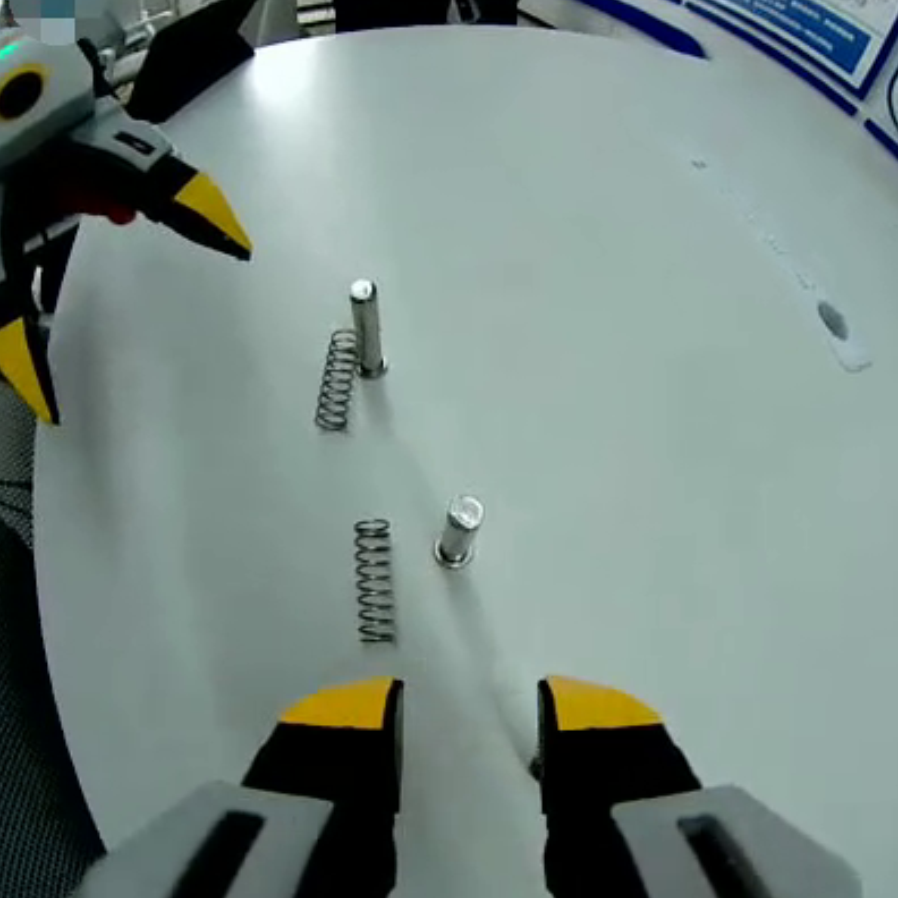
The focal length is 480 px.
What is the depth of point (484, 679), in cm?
18.3
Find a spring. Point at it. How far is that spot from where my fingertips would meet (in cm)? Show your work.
Where the fingertips would meet: pixel (485, 674), depth ≈ 12.5 cm
Spring: pixel (375, 531), depth ≈ 20.3 cm
Ahead = object depth − fingertip depth = 20.3 − 12.5 = 7.8 cm
Right of the fingertips ≈ -4.6 cm
Down from the fingertips ≈ -2.9 cm
Distance = √(ahead² + right² + down²) = √(7.8² + (-4.6)² + (-2.9)²) = 9.5 cm
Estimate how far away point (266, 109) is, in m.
0.356
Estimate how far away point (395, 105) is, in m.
0.366
